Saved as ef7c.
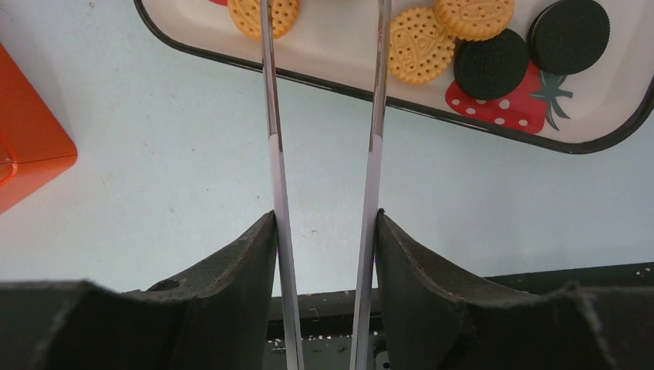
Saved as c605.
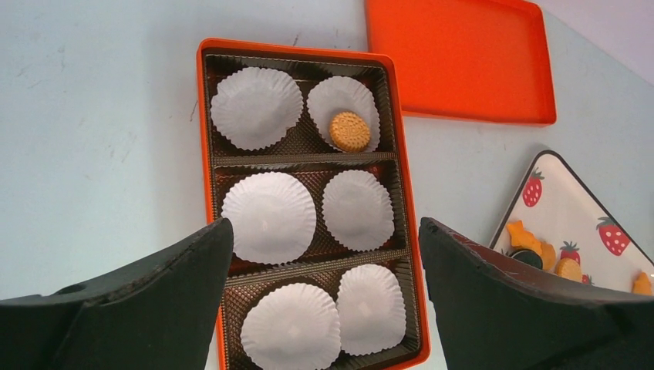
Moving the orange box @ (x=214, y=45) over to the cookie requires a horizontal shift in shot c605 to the right.
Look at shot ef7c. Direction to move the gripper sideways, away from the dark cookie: left.
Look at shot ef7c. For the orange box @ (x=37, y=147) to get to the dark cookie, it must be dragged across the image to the right.
